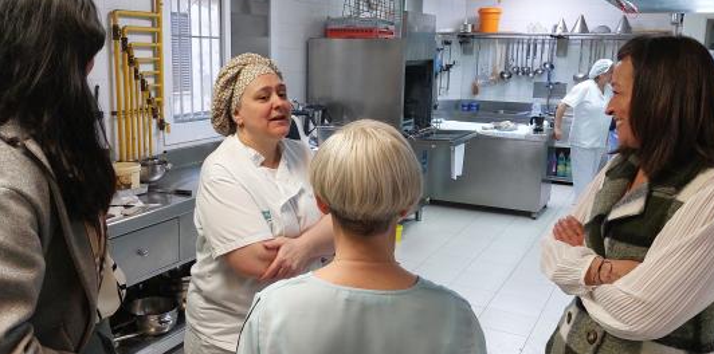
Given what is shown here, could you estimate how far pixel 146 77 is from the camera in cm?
351

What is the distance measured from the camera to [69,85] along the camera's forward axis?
0.99 metres

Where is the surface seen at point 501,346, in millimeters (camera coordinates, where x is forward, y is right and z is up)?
(3247, 756, -891)

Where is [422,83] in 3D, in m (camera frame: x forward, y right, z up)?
(5.69, 0.60, 0.86)

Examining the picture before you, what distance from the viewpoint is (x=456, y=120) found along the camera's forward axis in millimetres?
7953

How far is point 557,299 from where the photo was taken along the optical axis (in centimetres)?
391

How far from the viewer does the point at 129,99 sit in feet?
10.9

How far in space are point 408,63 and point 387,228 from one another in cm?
446

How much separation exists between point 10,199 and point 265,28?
3.90 meters

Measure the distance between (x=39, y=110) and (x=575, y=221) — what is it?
4.18 feet

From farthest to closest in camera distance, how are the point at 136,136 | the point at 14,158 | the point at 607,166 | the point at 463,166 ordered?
the point at 463,166 → the point at 136,136 → the point at 607,166 → the point at 14,158

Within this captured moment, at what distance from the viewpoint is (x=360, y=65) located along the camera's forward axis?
5096 millimetres

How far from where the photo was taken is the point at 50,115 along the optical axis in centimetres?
97

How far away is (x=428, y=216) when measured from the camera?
5849 mm

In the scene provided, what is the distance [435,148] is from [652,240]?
424 centimetres

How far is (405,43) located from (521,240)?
1891mm

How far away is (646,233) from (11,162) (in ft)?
4.12

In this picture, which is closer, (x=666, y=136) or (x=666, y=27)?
(x=666, y=136)

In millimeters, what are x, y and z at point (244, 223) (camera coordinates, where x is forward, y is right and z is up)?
(1457, -267, -110)

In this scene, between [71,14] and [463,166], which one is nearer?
[71,14]

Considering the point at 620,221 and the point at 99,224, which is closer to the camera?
the point at 99,224

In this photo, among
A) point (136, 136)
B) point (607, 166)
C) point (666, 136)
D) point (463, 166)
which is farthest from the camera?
point (463, 166)

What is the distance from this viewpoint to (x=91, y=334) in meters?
1.12
